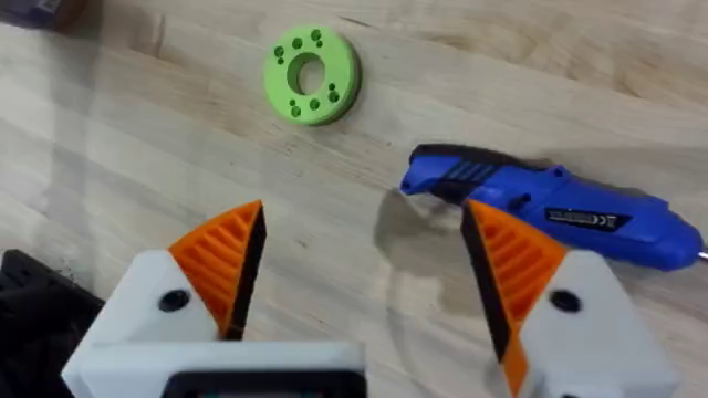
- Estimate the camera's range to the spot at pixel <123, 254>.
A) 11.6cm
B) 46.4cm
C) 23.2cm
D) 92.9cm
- B)
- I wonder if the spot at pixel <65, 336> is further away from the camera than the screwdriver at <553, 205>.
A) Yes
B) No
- A)
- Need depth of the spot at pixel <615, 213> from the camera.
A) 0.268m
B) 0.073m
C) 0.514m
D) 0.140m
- A)
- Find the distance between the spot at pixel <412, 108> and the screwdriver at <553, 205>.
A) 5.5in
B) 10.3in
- A)
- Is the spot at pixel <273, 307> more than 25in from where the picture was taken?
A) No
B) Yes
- A)
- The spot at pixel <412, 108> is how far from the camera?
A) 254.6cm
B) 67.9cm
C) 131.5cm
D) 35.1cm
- D)
